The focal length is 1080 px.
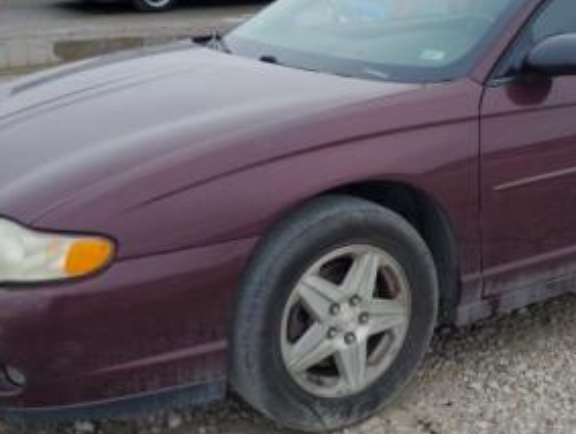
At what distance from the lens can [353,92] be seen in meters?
3.40

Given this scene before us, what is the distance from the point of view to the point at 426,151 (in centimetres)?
333

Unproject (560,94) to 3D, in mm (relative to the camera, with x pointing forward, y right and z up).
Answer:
(3579, 919, 412)

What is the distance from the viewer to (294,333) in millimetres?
3248

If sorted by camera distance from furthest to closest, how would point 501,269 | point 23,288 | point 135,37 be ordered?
point 135,37
point 501,269
point 23,288

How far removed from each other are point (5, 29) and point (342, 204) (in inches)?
394

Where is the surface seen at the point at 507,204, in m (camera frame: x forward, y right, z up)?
(3.51, 0.72, 0.04)

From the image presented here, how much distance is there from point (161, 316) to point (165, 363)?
14 cm

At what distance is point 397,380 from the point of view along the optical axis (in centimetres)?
342

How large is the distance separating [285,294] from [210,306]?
23 cm

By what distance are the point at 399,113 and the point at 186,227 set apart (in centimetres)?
79

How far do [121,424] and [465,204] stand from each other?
1286mm

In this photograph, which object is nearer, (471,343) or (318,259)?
(318,259)

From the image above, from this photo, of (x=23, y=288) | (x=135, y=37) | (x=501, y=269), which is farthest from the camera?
(x=135, y=37)

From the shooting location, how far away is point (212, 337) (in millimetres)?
3055

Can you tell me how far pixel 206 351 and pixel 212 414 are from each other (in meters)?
0.52

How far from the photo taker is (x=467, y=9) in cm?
374

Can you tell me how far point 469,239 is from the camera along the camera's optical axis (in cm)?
346

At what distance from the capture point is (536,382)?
3652mm

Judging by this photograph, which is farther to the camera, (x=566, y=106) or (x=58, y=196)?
(x=566, y=106)

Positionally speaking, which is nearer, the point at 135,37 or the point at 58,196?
the point at 58,196

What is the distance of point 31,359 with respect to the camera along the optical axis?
290 cm

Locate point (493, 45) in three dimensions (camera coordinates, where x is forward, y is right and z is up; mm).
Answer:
(3541, 681, 568)
